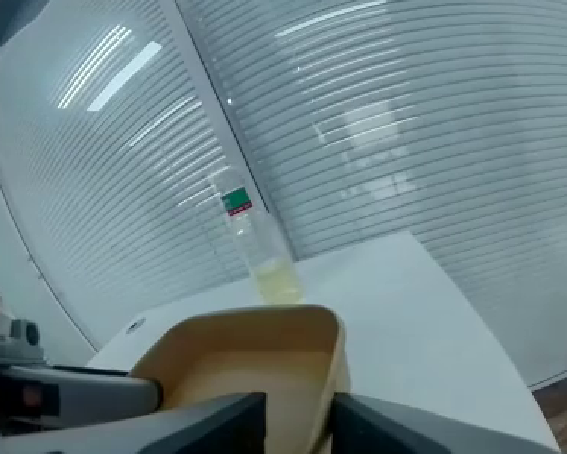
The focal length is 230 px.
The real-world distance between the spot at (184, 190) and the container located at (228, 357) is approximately 46.7 cm.
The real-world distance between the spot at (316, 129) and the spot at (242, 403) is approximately 45.2 cm.
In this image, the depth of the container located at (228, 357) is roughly 15.2 cm.
